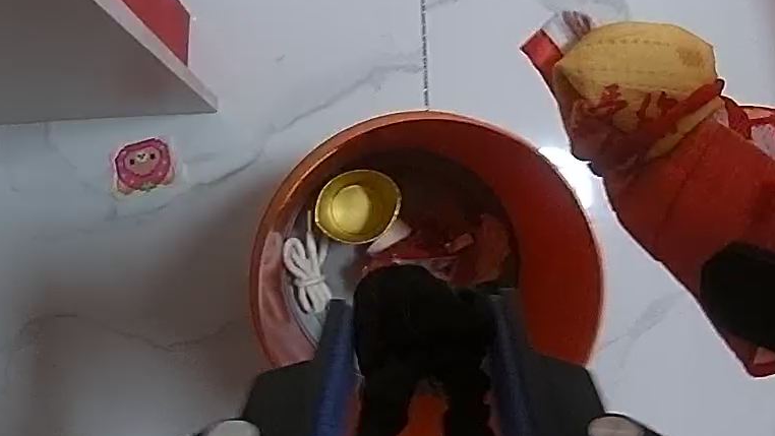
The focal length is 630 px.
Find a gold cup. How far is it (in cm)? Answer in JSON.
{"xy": [354, 208], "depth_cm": 58.3}
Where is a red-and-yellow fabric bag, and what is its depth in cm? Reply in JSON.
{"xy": [705, 145], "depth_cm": 10.8}
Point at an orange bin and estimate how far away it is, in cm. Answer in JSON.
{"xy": [583, 257], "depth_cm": 39.9}
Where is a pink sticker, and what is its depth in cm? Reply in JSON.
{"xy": [145, 168], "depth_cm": 61.2}
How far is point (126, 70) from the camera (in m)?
0.443
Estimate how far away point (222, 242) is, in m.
0.613
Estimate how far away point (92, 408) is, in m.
0.579
